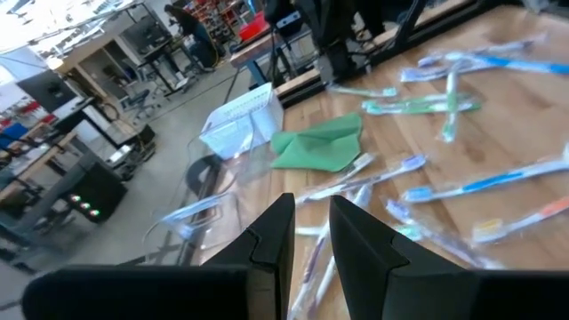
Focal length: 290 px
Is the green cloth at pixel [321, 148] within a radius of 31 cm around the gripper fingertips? No.
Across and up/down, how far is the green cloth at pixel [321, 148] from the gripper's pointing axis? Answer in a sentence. The alignment correction needed for the green cloth at pixel [321, 148] in the gripper's frame is 5.4 cm to the right and 10.4 cm down.
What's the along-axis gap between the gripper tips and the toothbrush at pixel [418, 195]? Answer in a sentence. The approach depth from the fingertips to the toothbrush at pixel [418, 195] is about 23.5 cm.
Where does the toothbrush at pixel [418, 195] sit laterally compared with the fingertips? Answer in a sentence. Lining my fingers up with the toothbrush at pixel [418, 195] takes a sideways move of 15.8 cm to the right.
